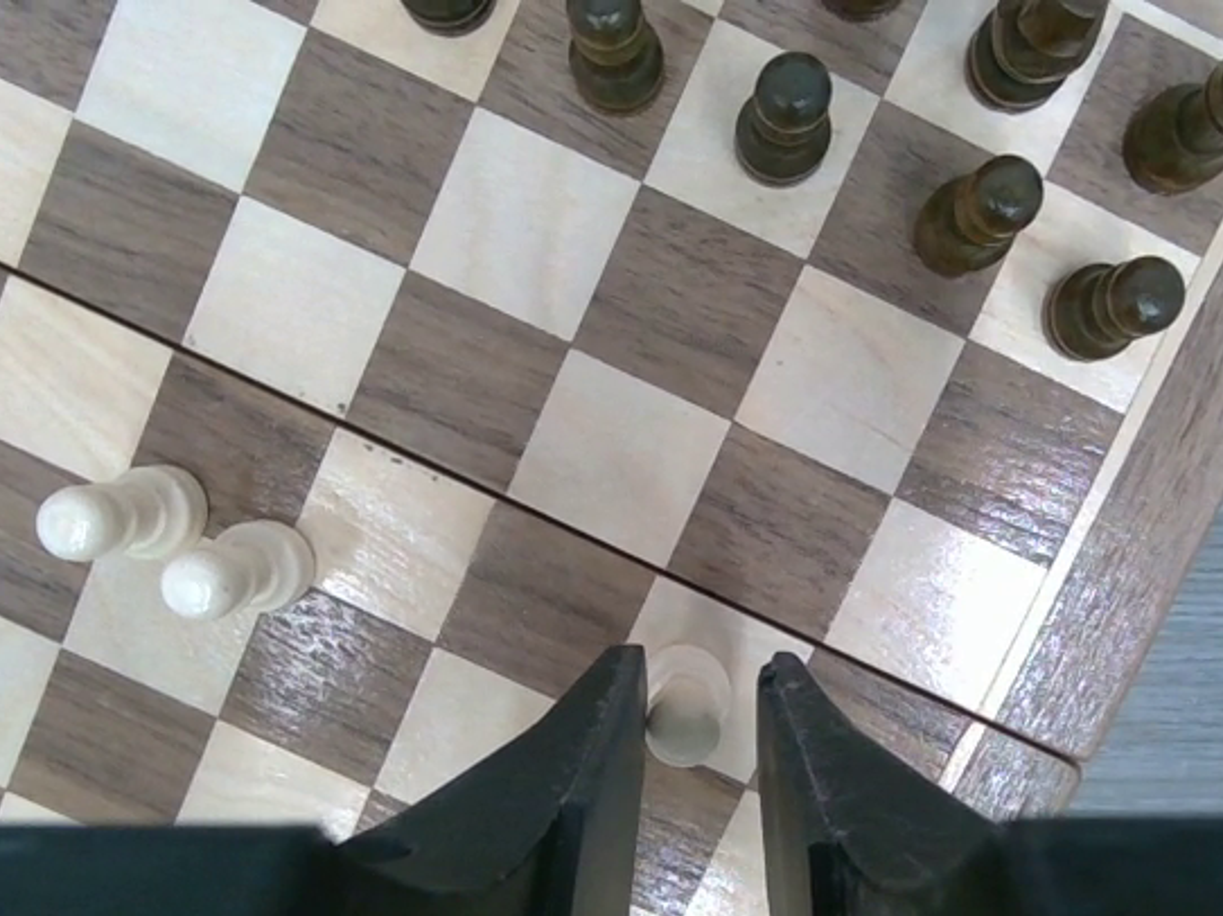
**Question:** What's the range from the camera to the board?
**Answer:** 16.5 centimetres

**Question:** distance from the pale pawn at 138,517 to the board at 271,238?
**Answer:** 5.2 centimetres

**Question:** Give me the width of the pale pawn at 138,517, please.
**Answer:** 1.2 centimetres

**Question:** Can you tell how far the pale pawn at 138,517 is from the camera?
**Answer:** 15.3 centimetres

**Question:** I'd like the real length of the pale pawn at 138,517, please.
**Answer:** 2.6 centimetres

